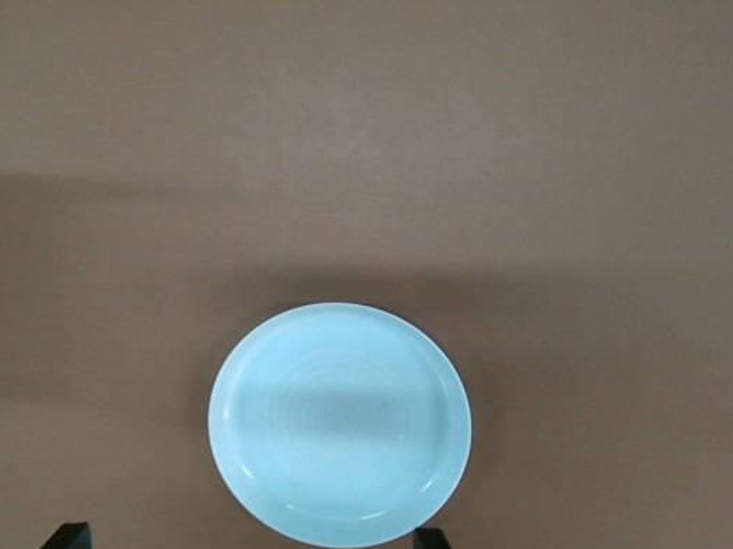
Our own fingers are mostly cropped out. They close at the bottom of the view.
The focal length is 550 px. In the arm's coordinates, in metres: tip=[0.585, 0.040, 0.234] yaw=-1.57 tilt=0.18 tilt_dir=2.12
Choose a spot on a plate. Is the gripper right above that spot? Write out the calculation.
Plate: at (341, 425)
Spot straight below the gripper: (325, 357)
Gap right in the image ≈ 0.012 m
Gap up in the image ≈ -0.052 m
Image right, in the arm's axes = (cos(yaw), sin(yaw)) = (cos(-1.57), sin(-1.57)) = (0.001, -1.000)
Image up, in the arm's axes = (-sin(yaw), cos(yaw)) = (1.000, 0.001)
Move = gap right × image right + gap up × image up = 0.012 × (0.001, -1.000) + (-0.052) × (1.000, 0.001) = (-0.052, -0.012) m
Target = tip + move = (0.585, 0.040) + (-0.052, -0.012) = (0.533, 0.028) m
Distance to move = √((-0.052)² + (-0.012)²) = 0.053 m
Lined up (within 0.02 m)? 0.053 ≥ 0.02, so no
